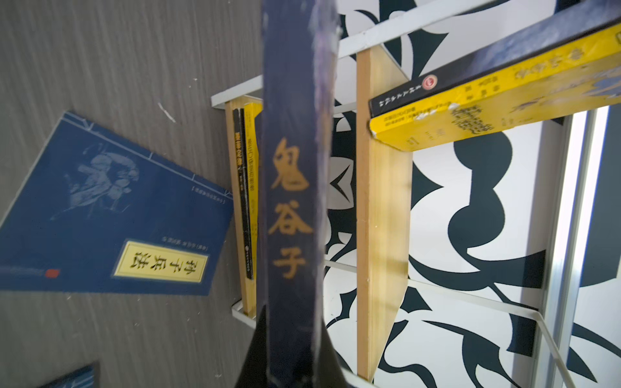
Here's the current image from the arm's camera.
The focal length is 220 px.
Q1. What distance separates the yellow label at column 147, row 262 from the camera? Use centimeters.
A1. About 22.4 centimeters.

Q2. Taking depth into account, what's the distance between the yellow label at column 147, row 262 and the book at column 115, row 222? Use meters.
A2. I'd say 0.048 meters.

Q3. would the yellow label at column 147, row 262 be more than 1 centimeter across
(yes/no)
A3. yes

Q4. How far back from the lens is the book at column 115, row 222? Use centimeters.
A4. Close to 20.3 centimeters.

